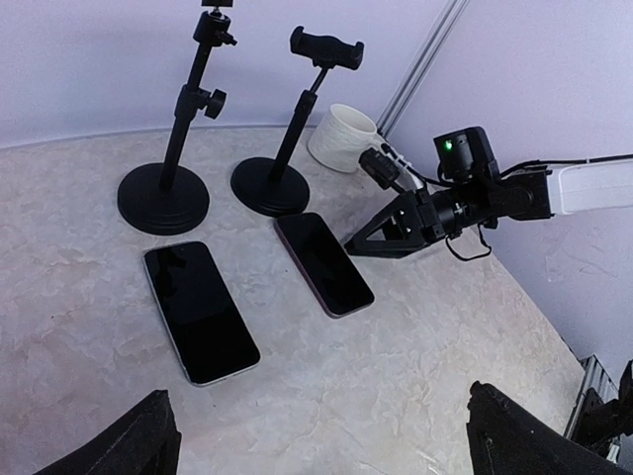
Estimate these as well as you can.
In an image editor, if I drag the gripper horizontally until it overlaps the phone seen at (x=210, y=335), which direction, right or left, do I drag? left
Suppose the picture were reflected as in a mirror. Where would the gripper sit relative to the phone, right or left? left
